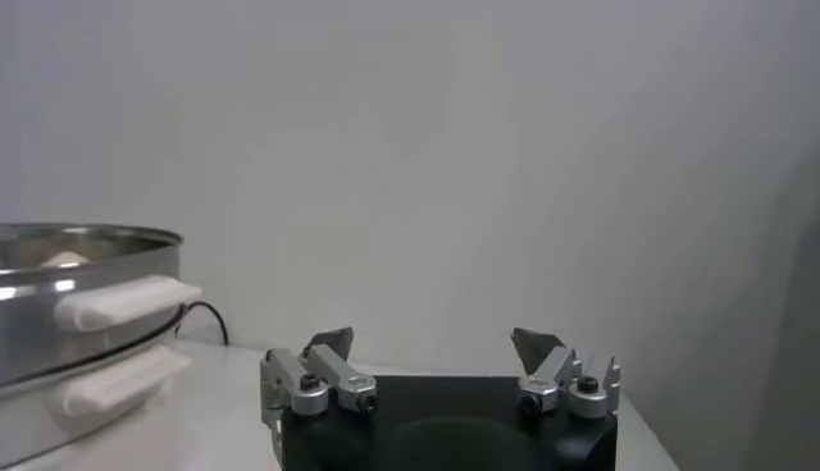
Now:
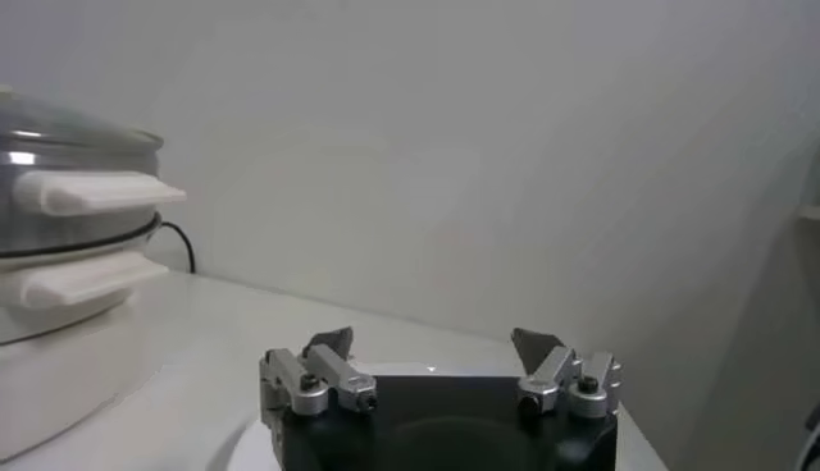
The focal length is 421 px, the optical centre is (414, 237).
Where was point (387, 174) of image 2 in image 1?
[395, 232]
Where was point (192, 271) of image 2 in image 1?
[225, 343]
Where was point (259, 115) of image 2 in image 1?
[272, 192]
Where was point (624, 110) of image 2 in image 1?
[617, 142]
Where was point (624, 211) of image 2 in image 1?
[633, 239]
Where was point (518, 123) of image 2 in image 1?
[514, 168]
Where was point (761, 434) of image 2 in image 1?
out of view
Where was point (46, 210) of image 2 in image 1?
[81, 328]
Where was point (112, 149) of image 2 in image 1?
[135, 261]
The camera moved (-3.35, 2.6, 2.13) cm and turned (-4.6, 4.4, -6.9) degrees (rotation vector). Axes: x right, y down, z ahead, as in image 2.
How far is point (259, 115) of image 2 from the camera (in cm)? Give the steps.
Same point in image 1: (272, 192)
Lens distortion: small
Without the rotation = (272, 192) rotated by (4.6, -4.4, 6.9) degrees = (242, 136)
Parallax in y = 136 - 115 = 21 px
Pixels from centre = 136 - 237 = -101 px
Depth = (focal length * move down - pixels from centre * move ahead) / parallax = (421 * 2.6 - (-101) * 2.13) / 21 = (1094.6 - (-215.13)) / 21 = 1309.73 / 21 = 62.4 cm
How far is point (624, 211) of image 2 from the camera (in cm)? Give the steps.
Same point in image 1: (633, 239)
Lens distortion: small
Without the rotation = (633, 239) rotated by (4.6, -4.4, 6.9) degrees = (594, 229)
Parallax in x = 594 - 624 = -30 px
Pixels from centre = 594 - 414 = 180 px
Depth = (focal length * move right - pixels from centre * move ahead) / parallax = (421 * (-3.35) - 180 * 2.13) / (-30) = (-1410.35 - 383.4) / (-30) = -1793.75 / (-30) = 59.8 cm
